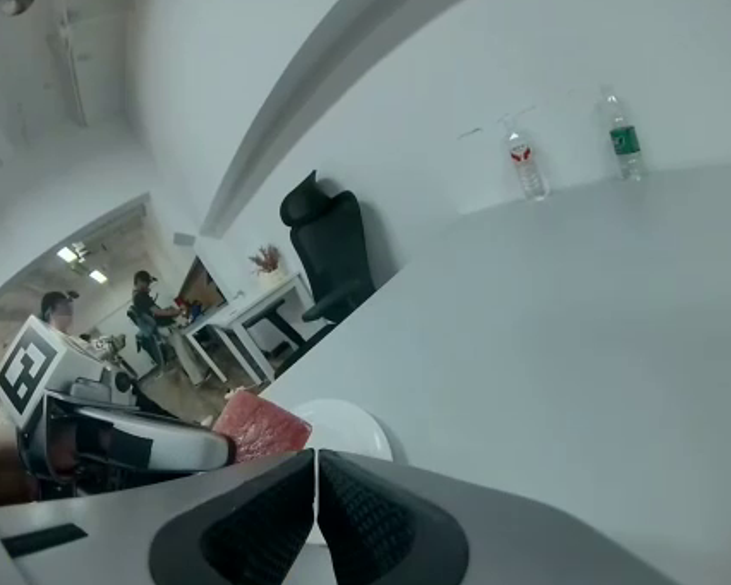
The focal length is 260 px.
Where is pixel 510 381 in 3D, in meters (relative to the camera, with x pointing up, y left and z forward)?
(-0.073, -0.128, 0.207)

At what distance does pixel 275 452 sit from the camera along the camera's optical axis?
0.135m

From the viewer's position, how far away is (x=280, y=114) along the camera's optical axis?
1.017 metres

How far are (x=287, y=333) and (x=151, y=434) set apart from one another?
1.235 meters

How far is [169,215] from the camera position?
196.0cm

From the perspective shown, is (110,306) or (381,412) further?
(110,306)

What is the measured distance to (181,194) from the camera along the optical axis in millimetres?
1852

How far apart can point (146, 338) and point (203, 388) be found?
0.925 meters

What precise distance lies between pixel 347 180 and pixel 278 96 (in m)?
0.444

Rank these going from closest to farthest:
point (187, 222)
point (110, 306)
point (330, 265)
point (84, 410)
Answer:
point (84, 410), point (330, 265), point (187, 222), point (110, 306)

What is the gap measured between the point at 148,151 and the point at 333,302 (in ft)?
8.429

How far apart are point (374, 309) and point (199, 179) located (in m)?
1.732

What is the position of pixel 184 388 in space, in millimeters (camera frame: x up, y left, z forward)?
(-1244, 2386, 2756)

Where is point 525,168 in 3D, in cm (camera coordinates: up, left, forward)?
(32.6, -42.3, 62.5)

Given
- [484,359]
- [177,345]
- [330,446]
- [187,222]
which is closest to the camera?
[330,446]

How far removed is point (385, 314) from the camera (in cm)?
45.2

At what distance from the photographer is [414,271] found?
0.580 metres

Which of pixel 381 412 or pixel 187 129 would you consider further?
pixel 187 129

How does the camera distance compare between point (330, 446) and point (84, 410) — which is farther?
point (330, 446)

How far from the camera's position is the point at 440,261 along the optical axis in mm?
568

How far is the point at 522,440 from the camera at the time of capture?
0.155 meters

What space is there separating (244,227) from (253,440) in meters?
1.975

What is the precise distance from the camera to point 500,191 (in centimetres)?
76.2
